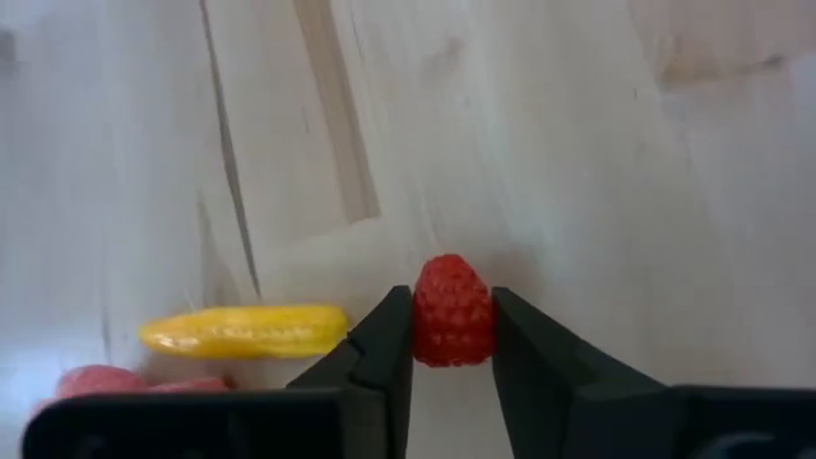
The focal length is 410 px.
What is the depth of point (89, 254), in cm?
14.0
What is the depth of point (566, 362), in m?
0.066
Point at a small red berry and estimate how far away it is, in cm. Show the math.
Pixel: (451, 295)
Edges: (453, 255), (453, 365)
Apparent size = 365 - 255 = 110 px
True size ≈ 2.7 cm
Distance = focal length × true size / apparent size = 410 × 2.7 / 110 = 10.1 cm
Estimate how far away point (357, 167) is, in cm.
13.1
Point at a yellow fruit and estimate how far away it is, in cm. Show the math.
Pixel: (296, 330)
Edges: (243, 307), (243, 357)
Apparent size = 357 - 307 = 50 px
True size ≈ 1.5 cm
Distance = focal length × true size / apparent size = 410 × 1.5 / 50 = 12.3 cm
